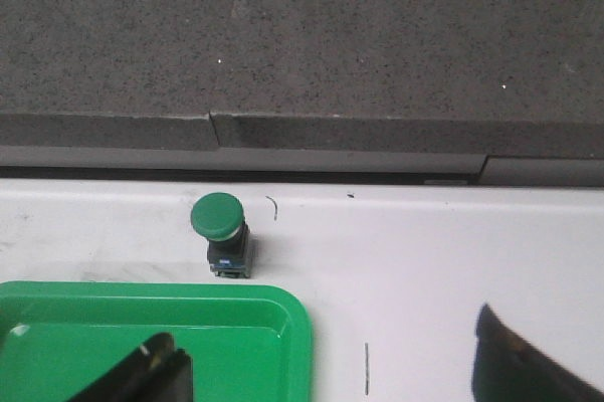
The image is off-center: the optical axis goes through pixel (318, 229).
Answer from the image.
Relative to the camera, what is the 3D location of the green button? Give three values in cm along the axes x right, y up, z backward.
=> -7.2, 1.1, -35.2
